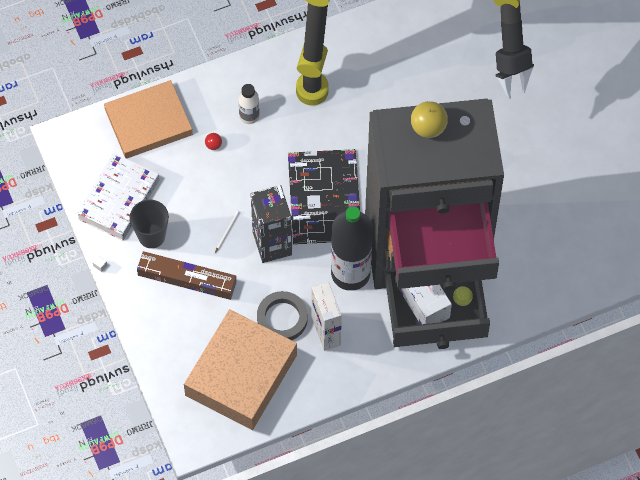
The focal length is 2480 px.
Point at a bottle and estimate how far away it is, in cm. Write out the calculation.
Position in the image: (351, 249)
Opposite edges: (332, 247), (371, 249)
Apparent span = √((371 - 332)² + (249 - 247)²) = 39 px
Physical span ≈ 8.4 cm
Distance from the camera = focal length × physical span / apparent span = 2480 × 8.4 / 39 = 534.2 cm
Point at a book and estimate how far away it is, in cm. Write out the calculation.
Position in the image: (321, 192)
Opposite edges: (290, 198), (358, 194)
Apparent span = √((358 - 290)² + (198 - 194)²) = 68 px
Physical span ≈ 15.4 cm
Distance from the camera = focal length × physical span / apparent span = 2480 × 15.4 / 68 = 561.6 cm
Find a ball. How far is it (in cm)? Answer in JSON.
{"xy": [462, 296], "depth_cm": 544.4}
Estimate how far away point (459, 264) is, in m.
5.103
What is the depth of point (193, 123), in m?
5.688
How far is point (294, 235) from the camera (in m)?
5.560
